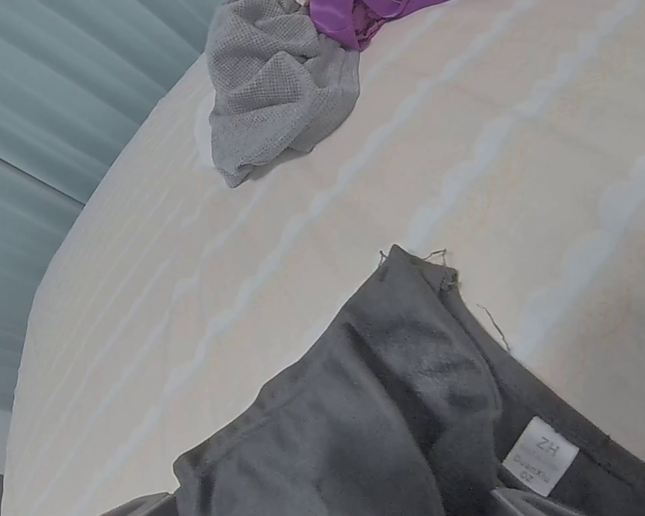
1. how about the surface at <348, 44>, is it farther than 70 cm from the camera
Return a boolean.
false
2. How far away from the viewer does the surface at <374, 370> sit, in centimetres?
14.2
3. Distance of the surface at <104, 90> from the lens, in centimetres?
115.1
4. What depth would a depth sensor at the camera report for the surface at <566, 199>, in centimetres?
13.9
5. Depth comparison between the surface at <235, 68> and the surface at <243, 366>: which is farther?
surface at <235, 68>
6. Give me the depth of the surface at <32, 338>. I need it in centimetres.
84.4
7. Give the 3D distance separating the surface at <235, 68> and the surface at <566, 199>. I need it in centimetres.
26.6
